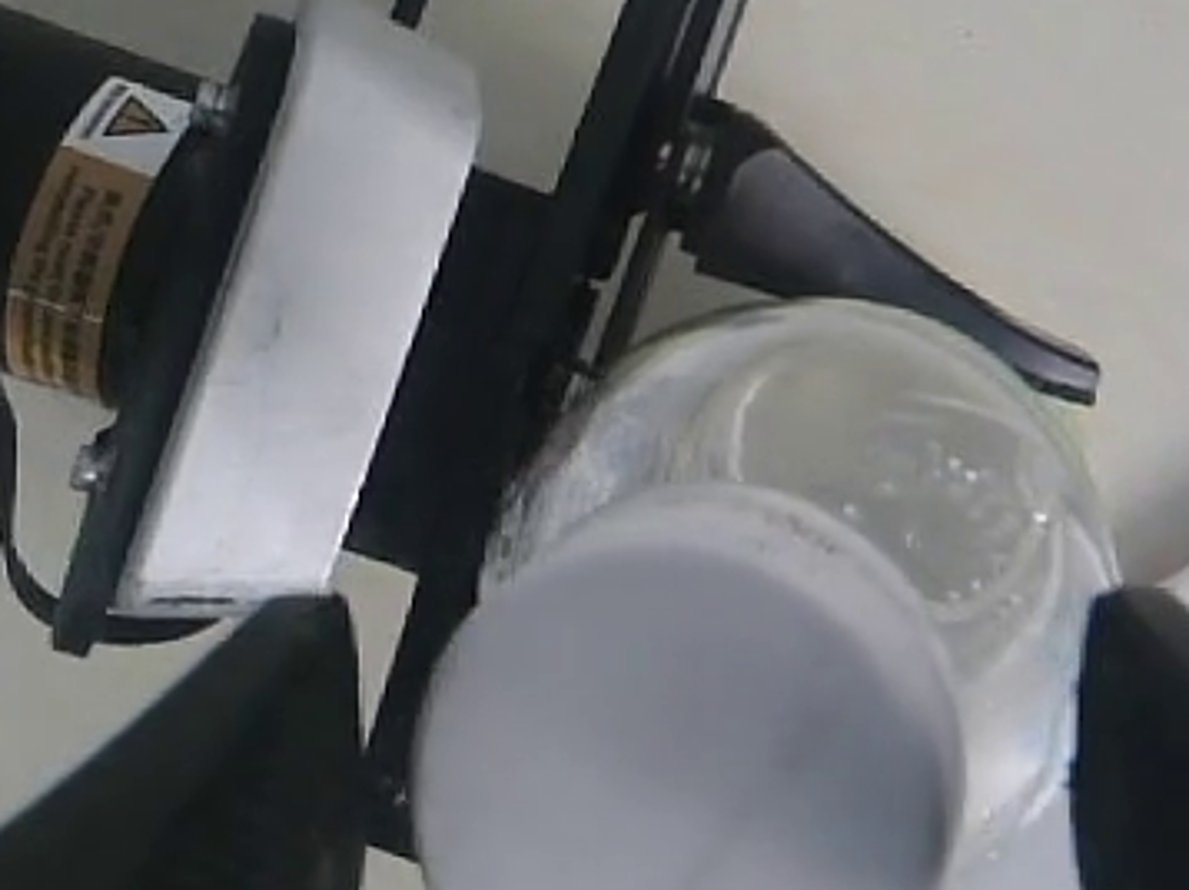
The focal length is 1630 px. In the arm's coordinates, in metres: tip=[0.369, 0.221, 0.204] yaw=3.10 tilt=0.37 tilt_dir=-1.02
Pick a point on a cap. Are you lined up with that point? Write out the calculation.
Cap: at (685, 782)
Spot straight below the gripper: (726, 717)
Error right in the image ≈ -0.001 m
Error up in the image ≈ -0.001 m
Image right, in the arm's axes = (cos(yaw), sin(yaw)) = (cos(3.10), sin(3.10)) = (-0.999, 0.042)
Image up, in the arm's axes = (-sin(yaw), cos(yaw)) = (-0.042, -0.999)
Move = error right * image right + error up * image up = -0.001 * (-0.999, 0.042) + (-0.001) * (-0.042, -0.999) = (0.001, 0.001) m
Goal = tip + move = (0.369, 0.221) + (0.001, 0.001) = (0.370, 0.222) m
Distance to move = sqrt(0.001^2 + 0.001^2) = 0.001 m
Lined up (within 0.02 m)? 0.001 < 0.02, so yes
